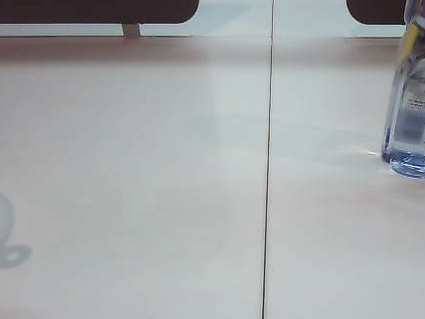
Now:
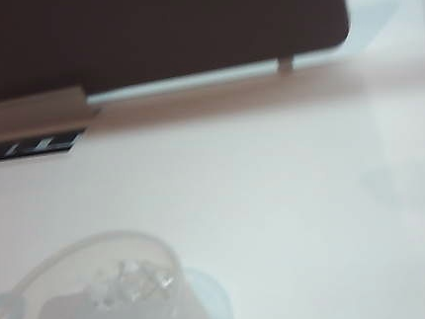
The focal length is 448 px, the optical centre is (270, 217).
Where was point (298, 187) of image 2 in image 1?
[122, 122]
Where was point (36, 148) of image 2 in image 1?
out of view
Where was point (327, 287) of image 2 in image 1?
[132, 202]
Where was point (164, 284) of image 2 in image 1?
out of view
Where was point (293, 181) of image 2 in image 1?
[117, 118]
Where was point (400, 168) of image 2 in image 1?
[227, 117]
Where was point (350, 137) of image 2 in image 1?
[184, 91]
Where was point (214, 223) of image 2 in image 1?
[16, 145]
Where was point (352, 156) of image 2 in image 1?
[183, 105]
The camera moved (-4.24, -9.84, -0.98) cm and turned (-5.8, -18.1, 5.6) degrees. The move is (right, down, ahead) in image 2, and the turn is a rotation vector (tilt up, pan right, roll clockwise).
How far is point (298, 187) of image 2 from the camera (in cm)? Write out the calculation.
In image 1: (122, 122)
Lens distortion: small
With the camera's turn undone = (122, 122) rotated by (5.8, 18.1, -5.6) degrees = (256, 88)
Disparity in y = 88 - 187 = -99 px
Pixels from centre = 88 - 217 = -129 px
Depth = (focal length · move down - pixels from centre · move ahead) / disparity = (448 · (-9.84) - (-129) · (-0.98)) / (-99) = (-4408.32 - 126.42) / (-99) = -4534.74 / (-99) = 45.8 cm
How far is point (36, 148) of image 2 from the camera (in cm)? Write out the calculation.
In image 1: out of view, so can't triangulate
Depth ≈ 71.6 cm
